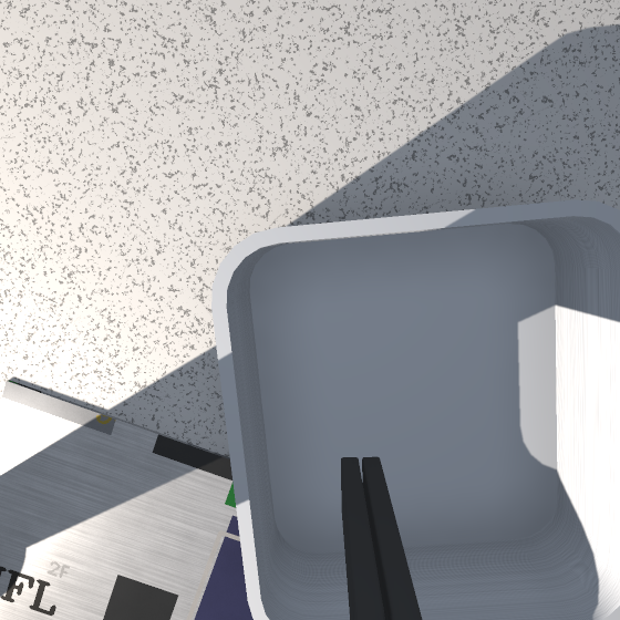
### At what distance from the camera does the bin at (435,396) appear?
The depth is 26cm.

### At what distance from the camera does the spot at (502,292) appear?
The depth is 25cm.

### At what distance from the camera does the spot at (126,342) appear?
The depth is 27cm.

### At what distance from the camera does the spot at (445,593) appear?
The depth is 24cm.

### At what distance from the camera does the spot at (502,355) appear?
The depth is 26cm.

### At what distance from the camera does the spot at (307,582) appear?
The depth is 25cm.

